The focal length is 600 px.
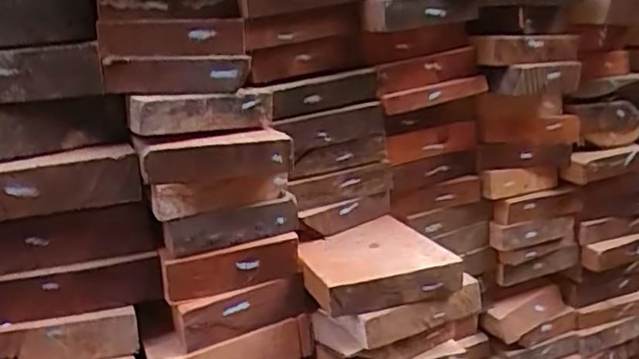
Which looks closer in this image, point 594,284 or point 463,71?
point 463,71

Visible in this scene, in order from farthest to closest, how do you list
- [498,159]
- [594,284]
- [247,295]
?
[594,284]
[498,159]
[247,295]

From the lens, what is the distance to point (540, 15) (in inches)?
25.27

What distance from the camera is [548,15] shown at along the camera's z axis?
25.46 inches

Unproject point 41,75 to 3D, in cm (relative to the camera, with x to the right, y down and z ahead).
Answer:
(-22.5, -8.4, 48.3)

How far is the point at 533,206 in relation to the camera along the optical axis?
0.71 metres

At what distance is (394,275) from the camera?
20.08 inches

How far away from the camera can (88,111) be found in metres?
0.51

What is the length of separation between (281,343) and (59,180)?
0.24m

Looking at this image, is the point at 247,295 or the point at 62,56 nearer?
the point at 62,56

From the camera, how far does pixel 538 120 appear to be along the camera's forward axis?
70.2cm

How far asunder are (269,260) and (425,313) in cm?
14.6

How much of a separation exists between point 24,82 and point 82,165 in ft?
0.26

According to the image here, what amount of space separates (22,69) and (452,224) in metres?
0.47

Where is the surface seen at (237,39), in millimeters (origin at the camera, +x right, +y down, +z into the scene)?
(-73, -123, 525)

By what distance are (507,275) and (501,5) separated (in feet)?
1.05

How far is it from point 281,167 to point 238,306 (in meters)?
0.13

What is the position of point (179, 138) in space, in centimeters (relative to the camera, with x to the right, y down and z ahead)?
(-11.5, -3.3, 48.7)

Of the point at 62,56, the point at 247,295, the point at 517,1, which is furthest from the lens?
the point at 517,1

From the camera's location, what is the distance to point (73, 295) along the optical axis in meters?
0.50

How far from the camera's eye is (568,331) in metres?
0.79

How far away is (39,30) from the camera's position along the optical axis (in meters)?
0.48
